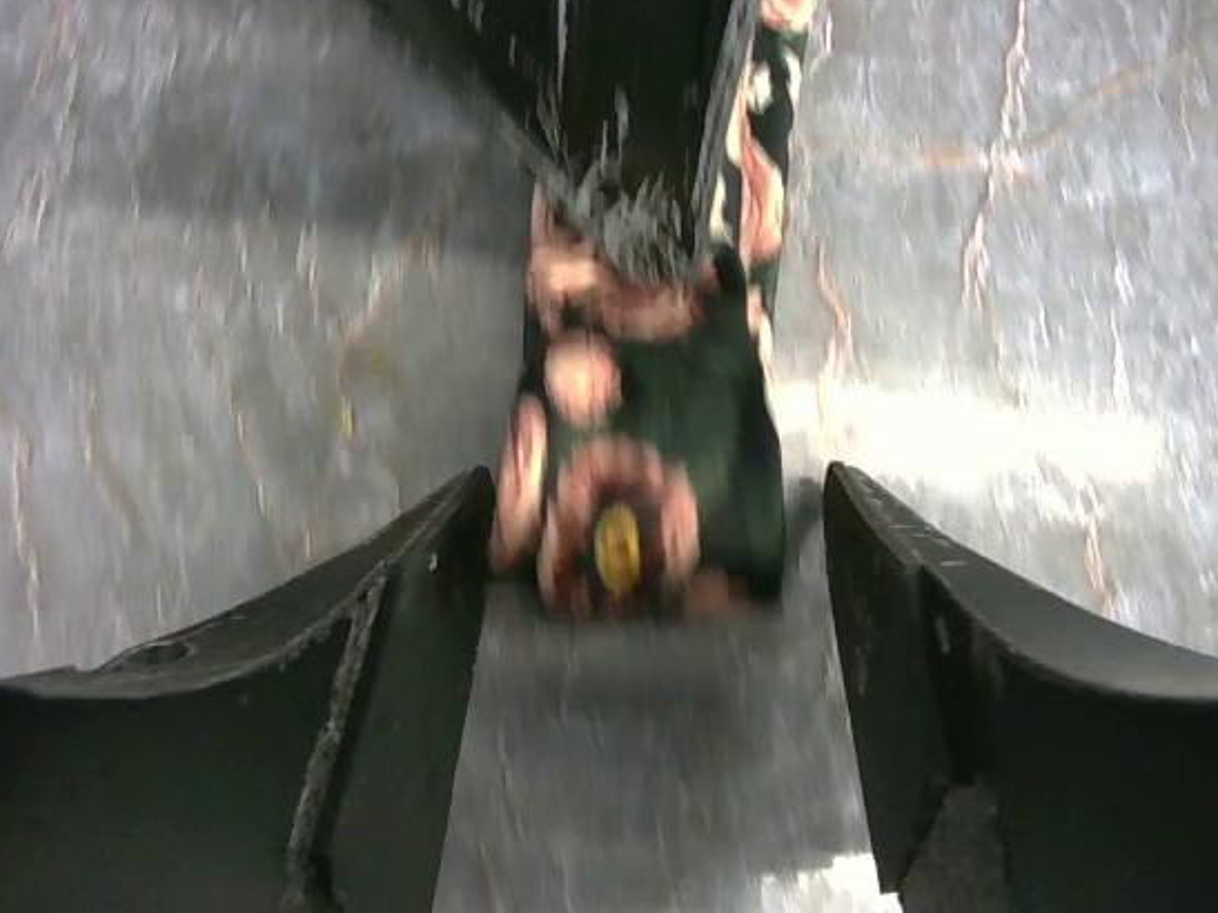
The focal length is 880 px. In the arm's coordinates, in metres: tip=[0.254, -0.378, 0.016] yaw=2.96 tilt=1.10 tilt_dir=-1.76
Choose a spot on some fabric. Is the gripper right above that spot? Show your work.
Fabric: pixel (640, 466)
Spot straight below the gripper: (660, 491)
Offset right in the picture ≈ -0.002 m
Offset up in the picture ≈ 0.000 m
Picture right, in the arm's axes = (cos(yaw), sin(yaw)) = (cos(2.96), sin(2.96)) = (-0.984, 0.181)
Picture up, in the arm's axes = (-sin(yaw), cos(yaw)) = (-0.181, -0.984)
Move = offset right × picture right + offset up × picture up = -0.002 × (-0.984, 0.181) + 0.000 × (-0.181, -0.984) = (0.002, 0.000) m
Goal = tip + move = (0.254, -0.378) + (0.002, 0.000) = (0.256, -0.378) m
Length of the move = √(0.002² + 0.000²) = 0.002 m
Lined up (within 0.02 m)? 0.002 < 0.02, so yes
